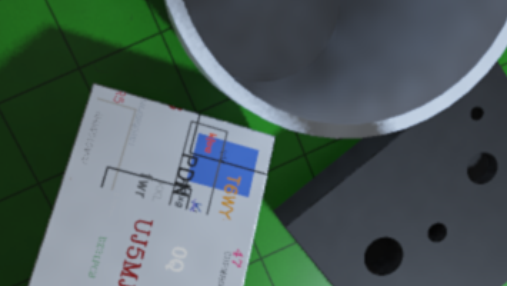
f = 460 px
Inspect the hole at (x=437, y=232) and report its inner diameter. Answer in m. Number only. 0.008
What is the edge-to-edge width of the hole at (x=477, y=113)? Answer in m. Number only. 0.005
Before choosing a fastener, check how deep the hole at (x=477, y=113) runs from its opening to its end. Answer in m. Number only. 0.003
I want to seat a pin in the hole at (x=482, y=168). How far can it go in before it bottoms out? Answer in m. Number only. 0.005
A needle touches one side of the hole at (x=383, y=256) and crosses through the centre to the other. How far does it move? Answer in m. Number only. 0.016
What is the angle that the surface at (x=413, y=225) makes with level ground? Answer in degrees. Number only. 0
